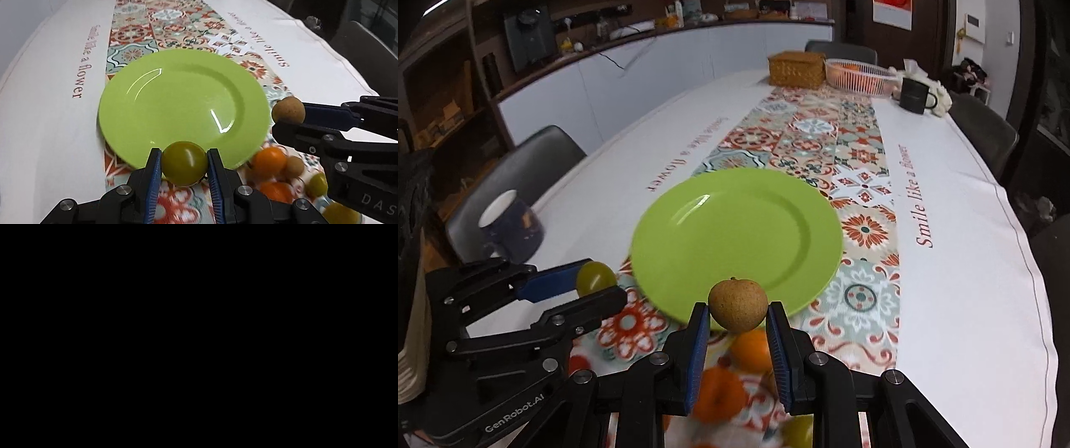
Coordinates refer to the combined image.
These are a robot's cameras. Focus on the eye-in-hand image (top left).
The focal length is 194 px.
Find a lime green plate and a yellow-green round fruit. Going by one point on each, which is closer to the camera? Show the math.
Lime green plate: at (183, 105), depth ≈ 25.5 cm
Yellow-green round fruit: at (184, 162), depth ≈ 10.5 cm
Compare the depths: 10.5 < 25.5
Closer to the camera: yellow-green round fruit
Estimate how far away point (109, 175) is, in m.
0.190
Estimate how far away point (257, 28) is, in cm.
45.1
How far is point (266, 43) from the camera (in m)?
0.395
